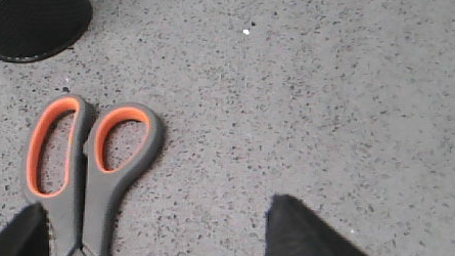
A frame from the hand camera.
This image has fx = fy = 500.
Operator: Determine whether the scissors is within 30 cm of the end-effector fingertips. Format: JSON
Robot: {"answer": true}
